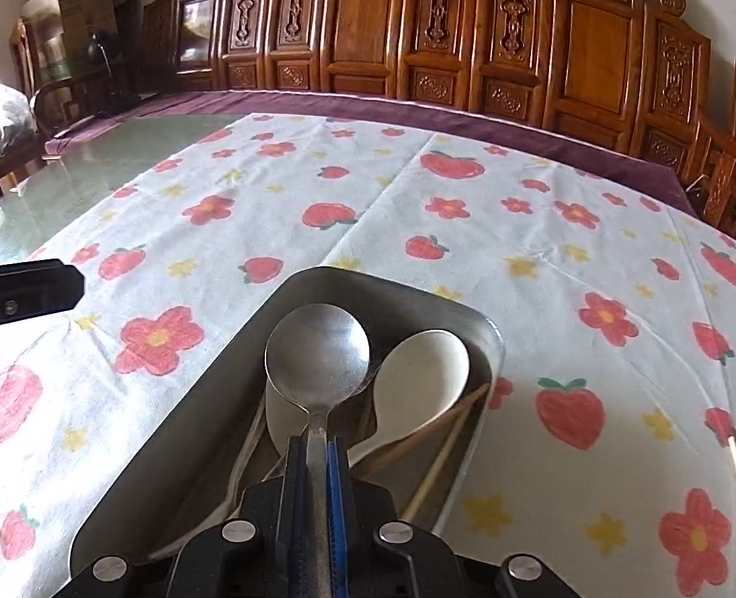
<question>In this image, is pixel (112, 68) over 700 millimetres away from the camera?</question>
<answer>Yes</answer>
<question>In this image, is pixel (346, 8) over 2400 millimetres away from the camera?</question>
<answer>No</answer>
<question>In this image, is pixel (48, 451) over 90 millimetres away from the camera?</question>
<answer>Yes</answer>
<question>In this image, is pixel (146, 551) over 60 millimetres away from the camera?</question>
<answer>Yes</answer>
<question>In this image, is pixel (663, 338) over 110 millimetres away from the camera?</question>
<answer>Yes</answer>
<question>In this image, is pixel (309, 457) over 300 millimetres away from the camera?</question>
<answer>No</answer>
